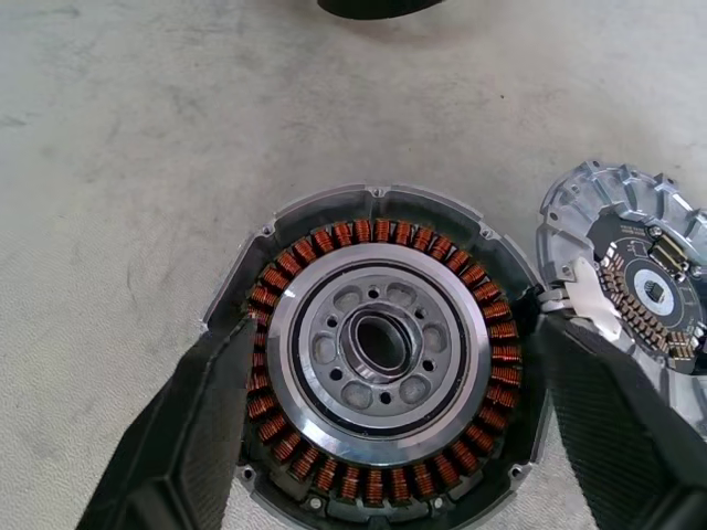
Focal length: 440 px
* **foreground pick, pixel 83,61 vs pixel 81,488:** Pixel 81,488
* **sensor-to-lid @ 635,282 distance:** 13.0cm
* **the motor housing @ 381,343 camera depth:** 11.5cm
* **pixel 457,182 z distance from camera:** 15.7cm
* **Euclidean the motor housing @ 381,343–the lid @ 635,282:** 8.1cm
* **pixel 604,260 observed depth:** 12.9cm
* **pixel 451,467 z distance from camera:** 10.3cm
